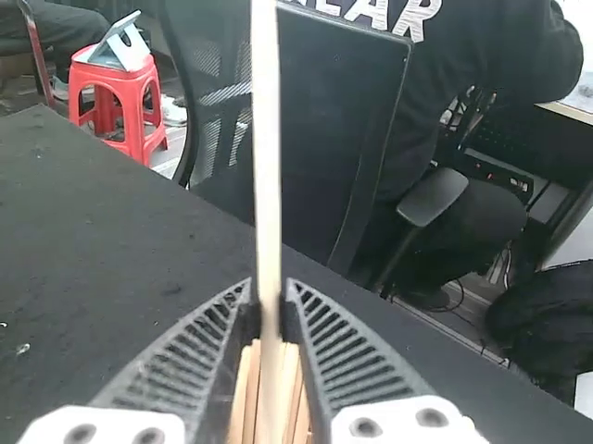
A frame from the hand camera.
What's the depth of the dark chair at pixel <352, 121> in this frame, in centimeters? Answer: 55.8
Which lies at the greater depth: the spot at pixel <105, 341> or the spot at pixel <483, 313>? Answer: spot at pixel <483, 313>
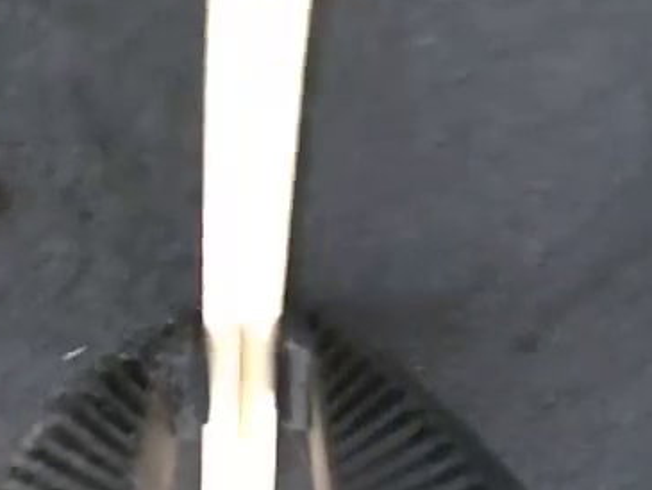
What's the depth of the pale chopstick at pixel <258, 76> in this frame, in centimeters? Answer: 9.9
